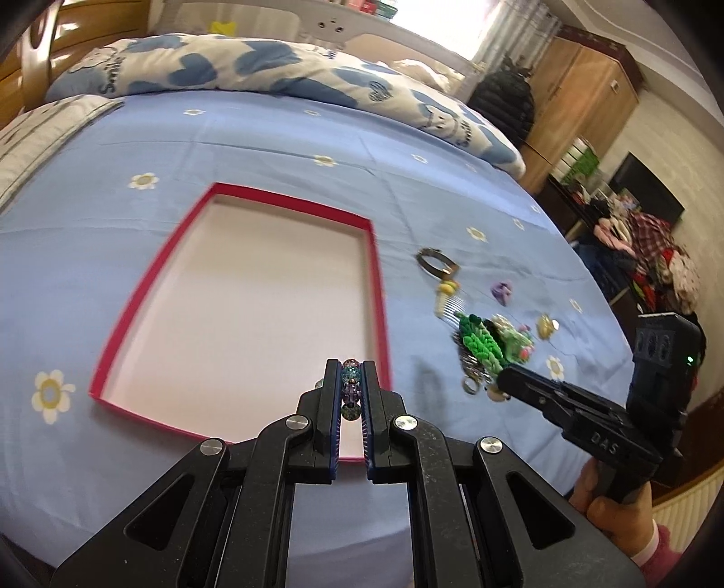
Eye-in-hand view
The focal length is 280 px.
How far does the point at (516, 385) lie from the point of view of this shot? Roughly is fine. Don't use digits. -> seventeen centimetres
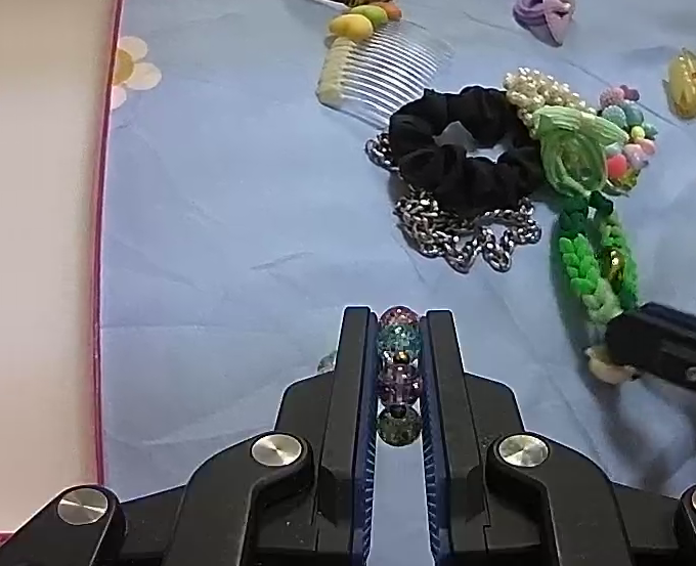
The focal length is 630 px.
How far does the point at (133, 419) lie from the point of view of this shot? Roughly is fine. Don't use digits. -> eighteen centimetres
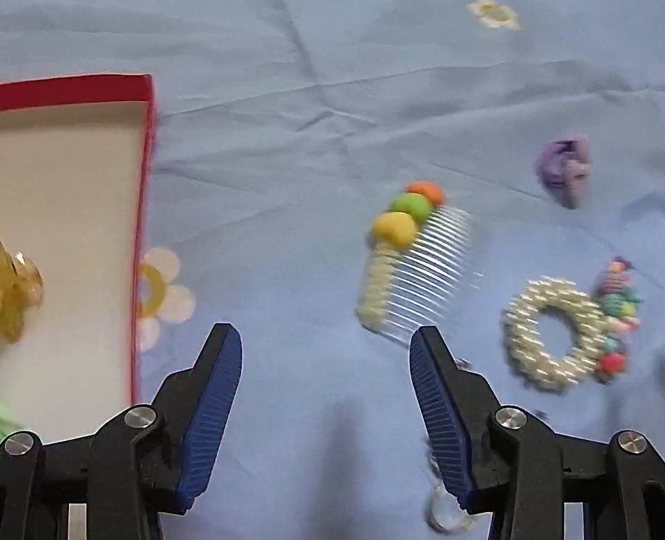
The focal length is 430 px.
How far does the point at (16, 159) lie from the point of view of this shot? Roughly is fine. Don't use digits. -> seventeen centimetres
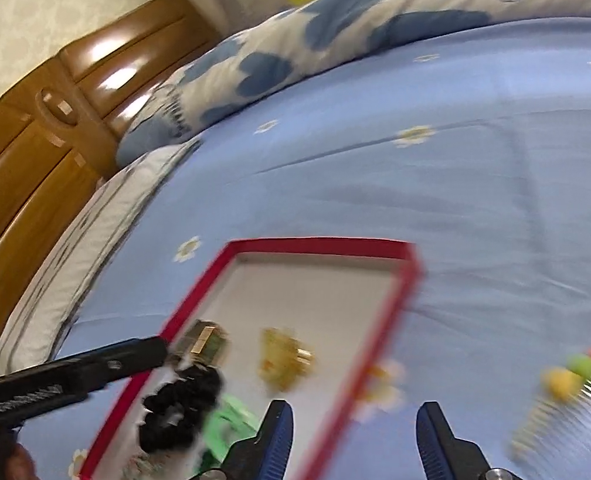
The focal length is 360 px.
How far does the point at (46, 310) lie from the point of view of this shot? Roughly is fine. Don't use digits. -> fifty-five centimetres
